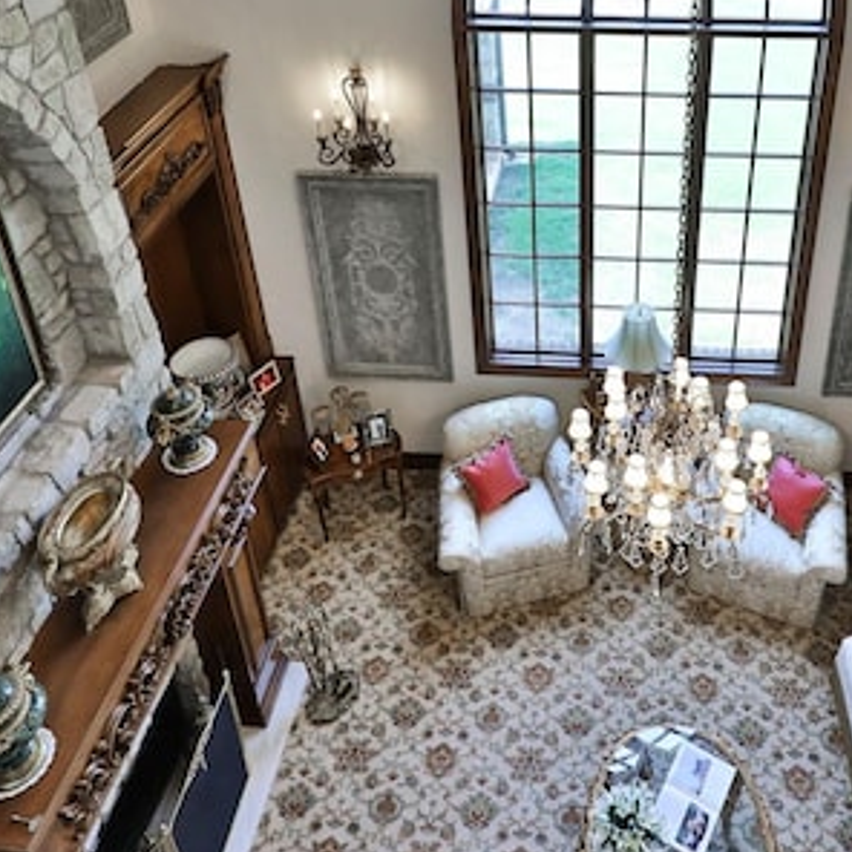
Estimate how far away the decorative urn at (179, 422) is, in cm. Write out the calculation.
Endpoints: (182, 379), (182, 477)
True size ≈ 41.0 cm
Apparent size = 477 − 379 = 98 px
Focal length ≈ 1080 px
Distance = focal length × true size ÷ apparent size = 1080 × 41.0 ÷ 98 = 451.8 cm
